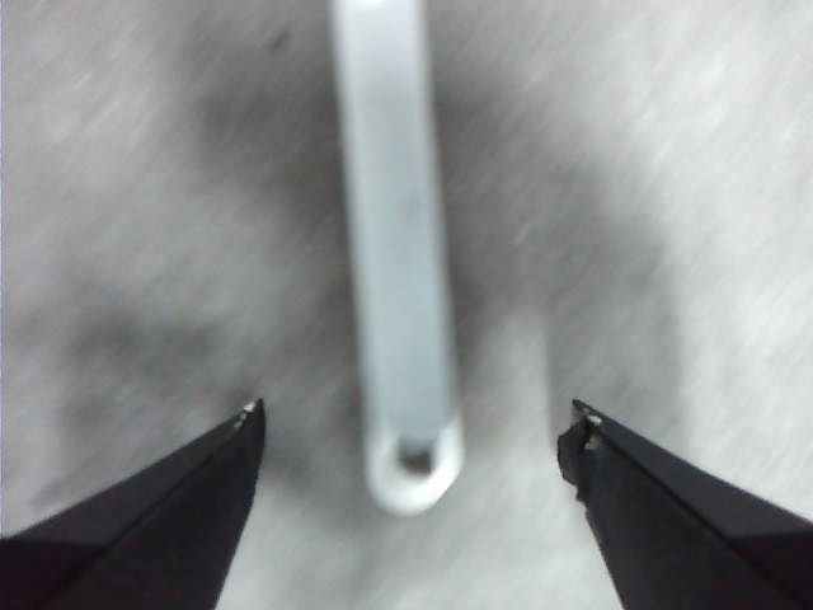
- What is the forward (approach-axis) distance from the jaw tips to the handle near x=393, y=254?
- approximately 0.024 metres
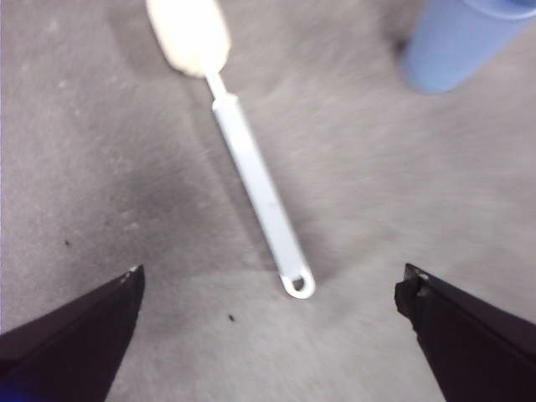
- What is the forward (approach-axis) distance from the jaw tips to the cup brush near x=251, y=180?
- approximately 0.161 metres
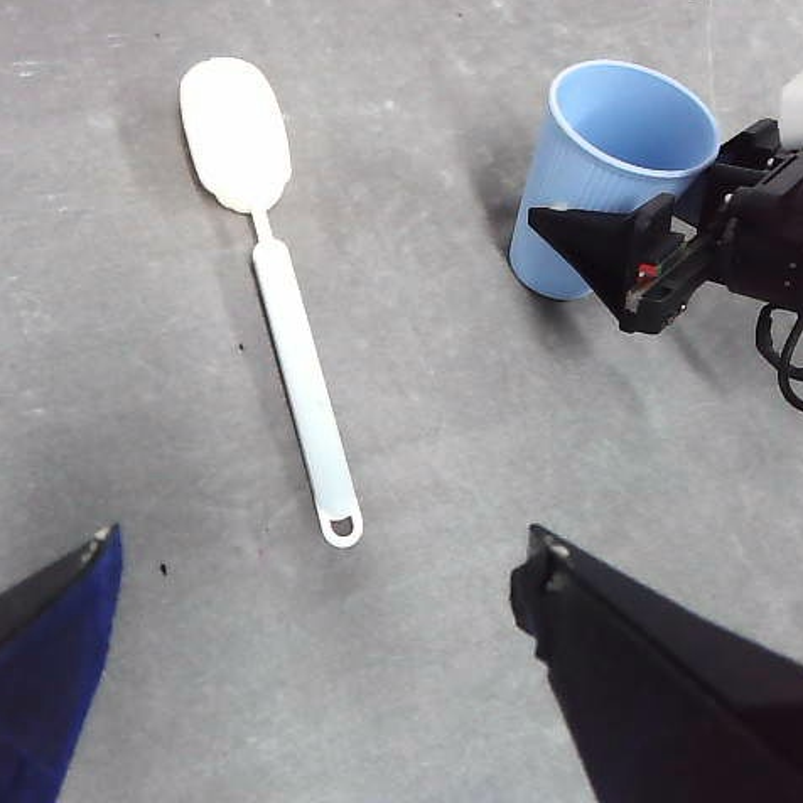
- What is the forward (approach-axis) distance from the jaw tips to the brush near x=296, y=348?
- approximately 0.251 metres
